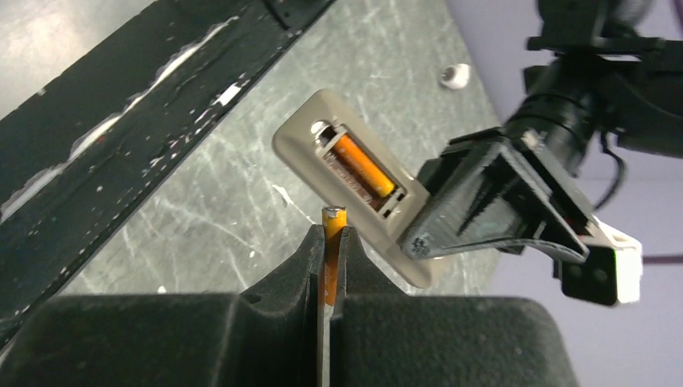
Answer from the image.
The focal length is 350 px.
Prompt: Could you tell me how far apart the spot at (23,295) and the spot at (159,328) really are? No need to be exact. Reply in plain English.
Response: Going straight from the spot at (23,295) to the spot at (159,328) covers 0.38 meters.

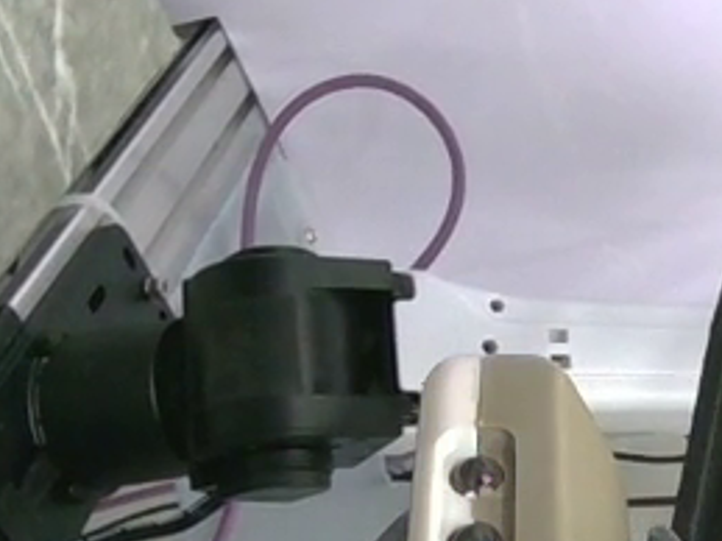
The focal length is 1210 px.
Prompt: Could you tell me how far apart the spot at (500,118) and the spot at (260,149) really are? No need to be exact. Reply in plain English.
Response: Going straight from the spot at (500,118) to the spot at (260,149) covers 0.14 meters.

